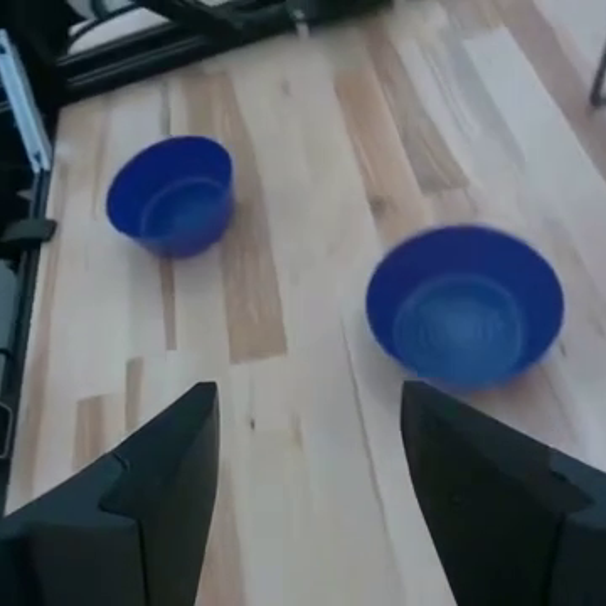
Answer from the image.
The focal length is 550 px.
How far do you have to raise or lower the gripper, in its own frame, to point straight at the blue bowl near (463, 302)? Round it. Down by 3in
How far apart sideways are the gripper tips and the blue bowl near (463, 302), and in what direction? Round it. Right by 5in
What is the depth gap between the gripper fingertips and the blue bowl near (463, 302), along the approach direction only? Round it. Around 10in
